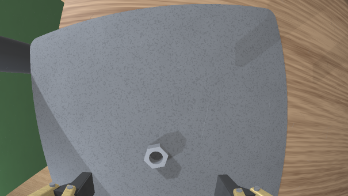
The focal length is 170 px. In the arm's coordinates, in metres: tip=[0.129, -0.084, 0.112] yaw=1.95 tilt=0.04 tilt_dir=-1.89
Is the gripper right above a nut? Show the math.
Nut: at (153, 161)
Going straight down, the gripper lands at: (157, 152)
Error right in the image: about -0.004 m
Error up in the image: about -0.010 m
Image right, in the arm's axes = (cos(yaw), sin(yaw)) = (cos(1.95), sin(1.95)) = (-0.370, 0.929)
Image up, in the arm's axes = (-sin(yaw), cos(yaw)) = (-0.929, -0.370)
Move = error right * image right + error up * image up = -0.004 * (-0.370, 0.929) + (-0.010) * (-0.929, -0.370) = (0.011, 0.000) m
Target = tip + move = (0.129, -0.084) + (0.011, 0.000) = (0.140, -0.084) m
Length of the move = sqrt(0.011^2 + 0.000^2) = 0.011 m
Lined up (within 0.02 m)? 0.011 < 0.02, so yes
